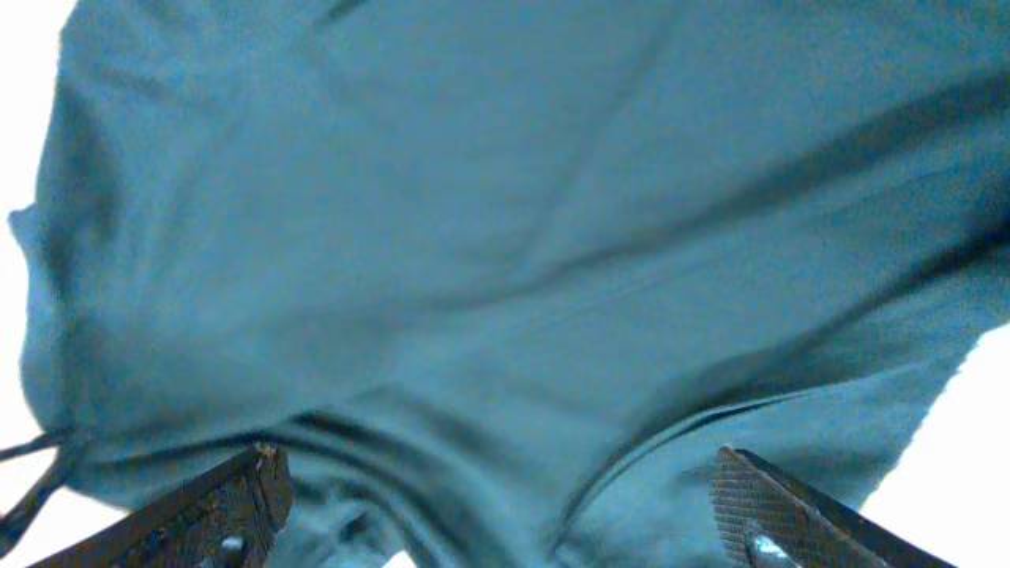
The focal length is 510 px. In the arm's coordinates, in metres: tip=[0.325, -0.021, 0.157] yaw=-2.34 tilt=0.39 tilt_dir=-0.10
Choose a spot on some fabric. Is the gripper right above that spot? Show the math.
Fabric: pixel (507, 250)
Spot straight below the gripper: (584, 312)
Error right in the picture ≈ -0.040 m
Error up in the picture ≈ 0.030 m
Picture right, in the arm's axes = (cos(yaw), sin(yaw)) = (cos(-2.34), sin(-2.34)) = (-0.696, -0.718)
Picture up, in the arm's axes = (-sin(yaw), cos(yaw)) = (0.718, -0.696)
Move = error right · picture right + error up · picture up = -0.040 · (-0.696, -0.718) + 0.030 · (0.718, -0.696) = (0.049, 0.008) m
Target = tip + move = (0.325, -0.021) + (0.049, 0.008) = (0.374, -0.013) m
Distance to move = √(0.049² + 0.008²) = 0.050 m
Lined up (within 0.02 m)? 0.050 ≥ 0.02, so no
